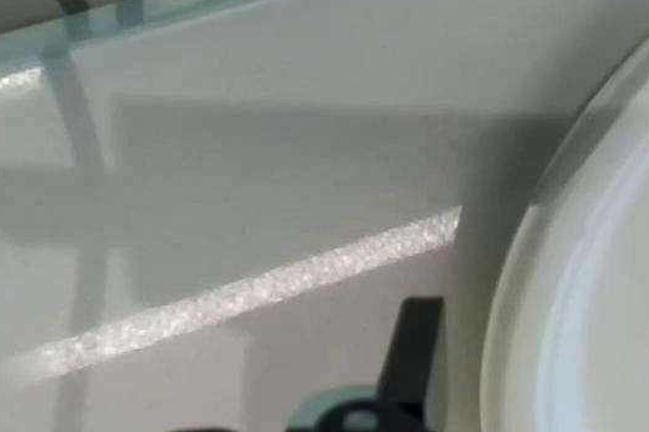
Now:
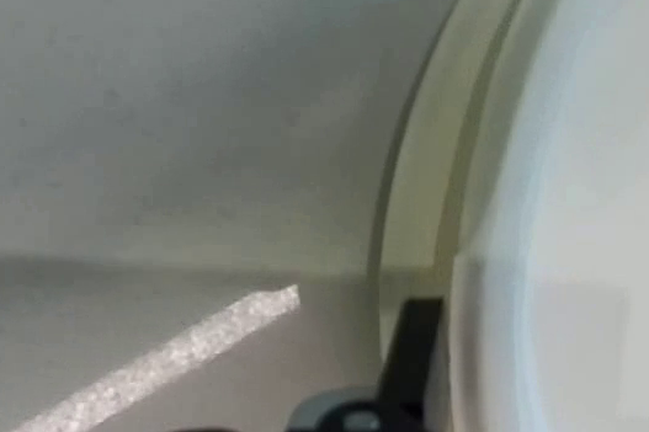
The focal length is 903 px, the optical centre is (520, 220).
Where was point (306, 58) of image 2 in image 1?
[595, 130]
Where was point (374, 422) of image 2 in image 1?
on the gripper
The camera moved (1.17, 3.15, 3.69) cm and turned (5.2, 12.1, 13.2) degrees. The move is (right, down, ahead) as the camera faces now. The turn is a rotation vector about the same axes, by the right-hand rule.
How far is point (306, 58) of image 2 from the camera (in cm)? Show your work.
In image 1: (595, 130)
Lens distortion: small
Corrected for the turn = (595, 130) rotated by (-5.2, -12.1, -13.2) degrees = (392, 219)
Shift in y = 219 - 58 = 161 px
Pixels from centre = 219 - 220 = -1 px
Depth = (focal length * move down - pixels from centre * move ahead) / shift = (903 * 3.15 - (-1) * 3.69) / 161 = (2844.45 - (-3.69)) / 161 = 2848.14 / 161 = 17.7 cm
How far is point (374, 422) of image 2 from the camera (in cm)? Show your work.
In image 1: it moves with the camera, so can't triangulate
Depth ≈ 11.5 cm
